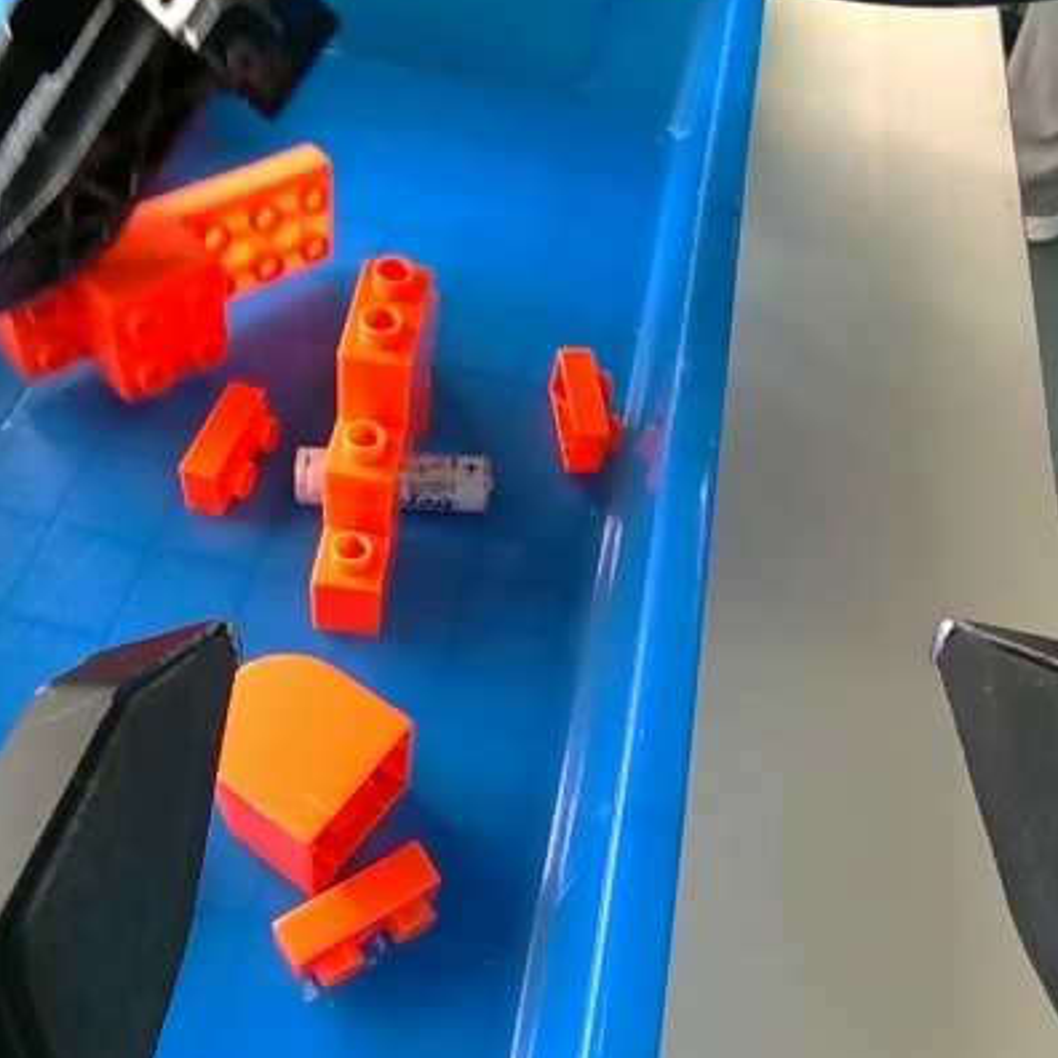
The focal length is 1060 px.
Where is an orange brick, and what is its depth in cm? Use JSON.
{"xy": [324, 936], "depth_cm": 17.5}
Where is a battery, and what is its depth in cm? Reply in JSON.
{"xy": [436, 482], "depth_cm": 23.7}
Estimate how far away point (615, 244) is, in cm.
30.4
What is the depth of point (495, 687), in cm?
22.2
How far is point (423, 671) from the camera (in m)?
0.22
